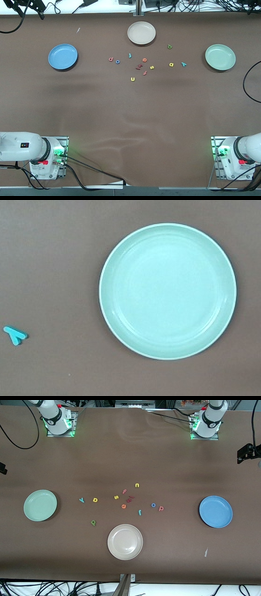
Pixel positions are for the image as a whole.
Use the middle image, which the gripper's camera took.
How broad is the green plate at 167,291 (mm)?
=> 199
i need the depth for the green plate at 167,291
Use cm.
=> 53.8
